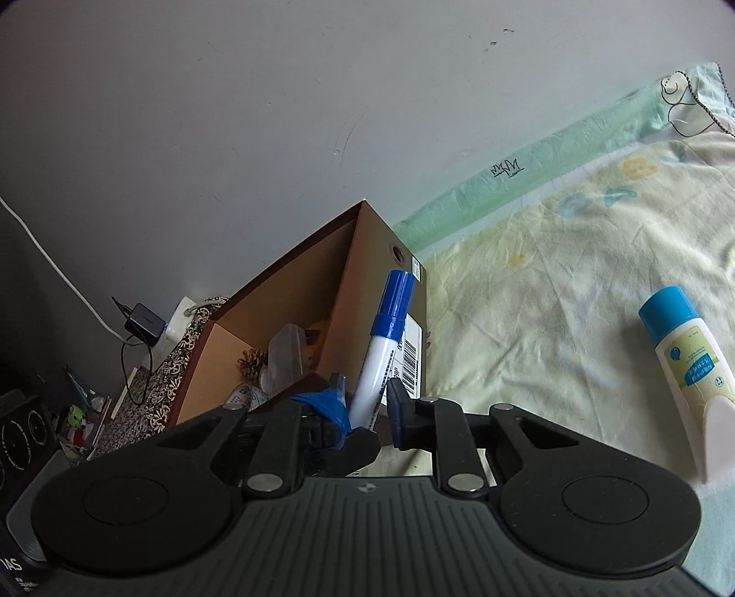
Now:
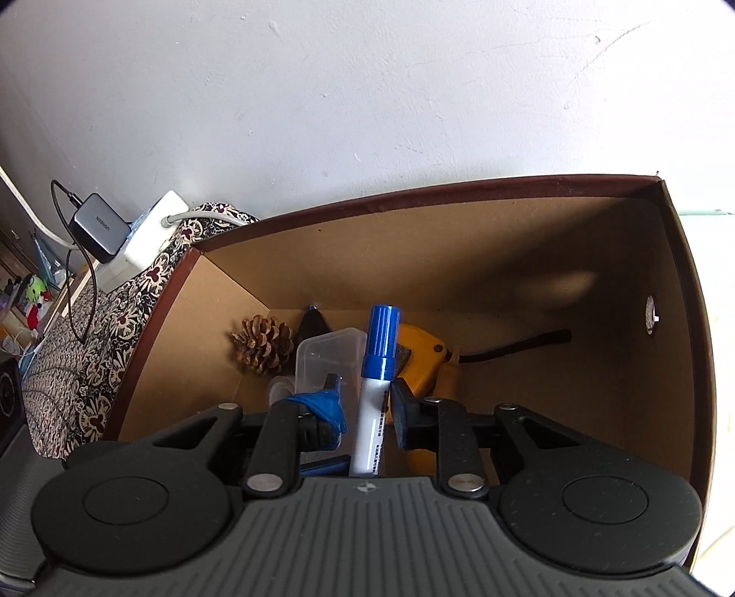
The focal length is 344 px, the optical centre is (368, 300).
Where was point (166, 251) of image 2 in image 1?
[191, 326]
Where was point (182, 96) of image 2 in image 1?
[181, 238]
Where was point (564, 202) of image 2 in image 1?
[339, 231]
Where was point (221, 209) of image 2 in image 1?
[217, 299]
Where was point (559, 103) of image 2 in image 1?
[339, 187]
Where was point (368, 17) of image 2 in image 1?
[252, 184]
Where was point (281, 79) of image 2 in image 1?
[228, 220]
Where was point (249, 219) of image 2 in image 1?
hidden
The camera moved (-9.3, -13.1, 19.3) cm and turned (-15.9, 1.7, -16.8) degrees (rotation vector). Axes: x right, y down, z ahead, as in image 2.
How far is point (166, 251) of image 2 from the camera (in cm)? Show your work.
Match in image 1: (191, 326)
Lens distortion: too large to triangulate
Depth ~ 27.4 cm
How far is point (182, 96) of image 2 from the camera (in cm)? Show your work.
Match in image 1: (181, 238)
Lens distortion: too large to triangulate
Depth ~ 21.4 cm
